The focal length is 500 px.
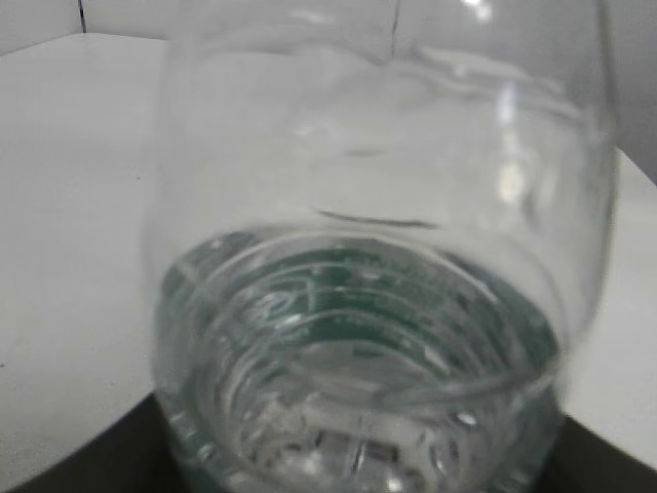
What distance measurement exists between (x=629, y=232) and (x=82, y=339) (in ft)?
1.000

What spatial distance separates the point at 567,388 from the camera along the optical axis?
19.3cm

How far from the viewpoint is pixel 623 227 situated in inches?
12.45

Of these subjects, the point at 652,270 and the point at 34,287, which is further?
the point at 652,270

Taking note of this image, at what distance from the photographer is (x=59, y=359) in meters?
0.190

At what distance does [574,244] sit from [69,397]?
0.867 feet

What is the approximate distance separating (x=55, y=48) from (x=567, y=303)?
24.60 inches

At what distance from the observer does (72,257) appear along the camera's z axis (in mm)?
247

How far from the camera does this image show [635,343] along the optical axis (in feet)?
0.730

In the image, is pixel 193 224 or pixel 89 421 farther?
pixel 193 224

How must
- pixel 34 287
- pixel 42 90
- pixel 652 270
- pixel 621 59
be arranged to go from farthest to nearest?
pixel 621 59 → pixel 42 90 → pixel 652 270 → pixel 34 287

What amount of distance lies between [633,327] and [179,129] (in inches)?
12.90

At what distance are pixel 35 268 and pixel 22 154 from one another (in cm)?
14.7

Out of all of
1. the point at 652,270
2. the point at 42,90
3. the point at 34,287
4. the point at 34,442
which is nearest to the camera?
the point at 34,442

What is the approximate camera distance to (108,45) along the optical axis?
63.8 centimetres

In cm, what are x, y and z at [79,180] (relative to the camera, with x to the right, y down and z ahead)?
(-15.6, -3.1, 31.8)

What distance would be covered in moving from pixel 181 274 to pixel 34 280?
0.211ft

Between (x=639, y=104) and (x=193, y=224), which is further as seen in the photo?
(x=639, y=104)

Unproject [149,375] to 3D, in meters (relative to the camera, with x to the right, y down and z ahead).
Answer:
(-0.066, 0.054, 0.187)

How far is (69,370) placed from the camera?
186 millimetres

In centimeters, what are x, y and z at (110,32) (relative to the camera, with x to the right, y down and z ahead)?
(-30.4, -27.4, 70.9)

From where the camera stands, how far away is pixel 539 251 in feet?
0.934

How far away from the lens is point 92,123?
1.328 feet
